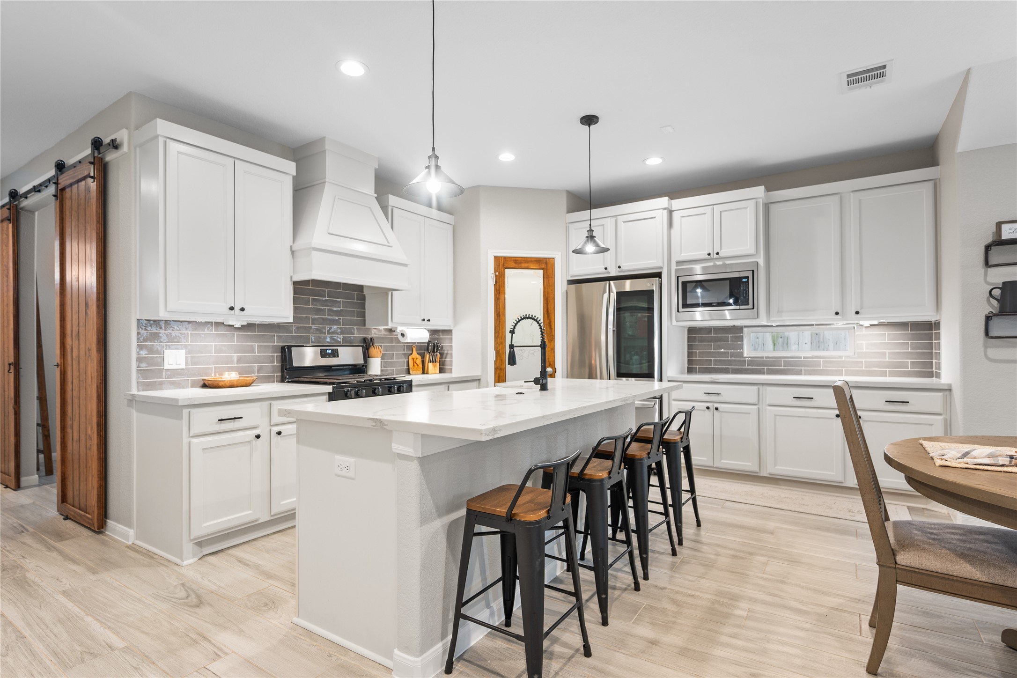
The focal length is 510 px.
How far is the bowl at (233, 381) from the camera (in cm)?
346.7
